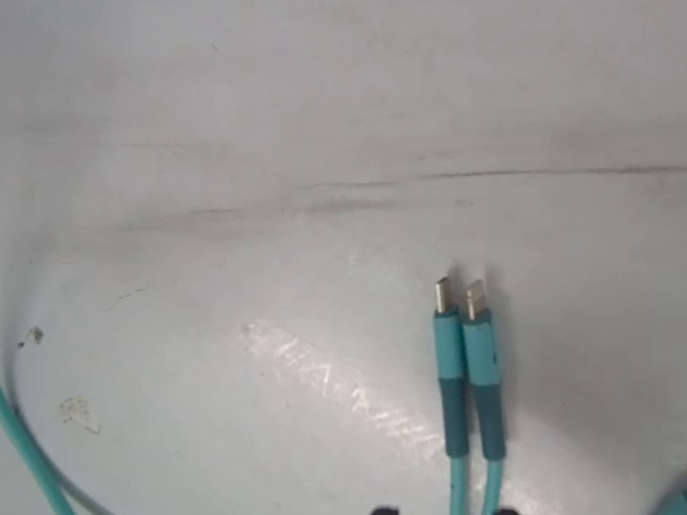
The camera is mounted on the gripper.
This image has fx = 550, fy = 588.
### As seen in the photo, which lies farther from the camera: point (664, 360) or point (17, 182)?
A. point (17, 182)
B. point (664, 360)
A.

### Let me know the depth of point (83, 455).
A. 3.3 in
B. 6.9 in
B.

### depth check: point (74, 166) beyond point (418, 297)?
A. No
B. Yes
B.

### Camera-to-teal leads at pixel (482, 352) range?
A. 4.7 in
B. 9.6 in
A.

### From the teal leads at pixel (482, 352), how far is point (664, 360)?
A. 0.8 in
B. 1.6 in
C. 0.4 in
B.

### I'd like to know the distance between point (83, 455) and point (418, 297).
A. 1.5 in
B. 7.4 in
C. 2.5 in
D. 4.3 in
D.

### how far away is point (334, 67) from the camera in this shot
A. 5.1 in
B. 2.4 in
A.

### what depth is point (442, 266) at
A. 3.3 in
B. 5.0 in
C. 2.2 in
B.

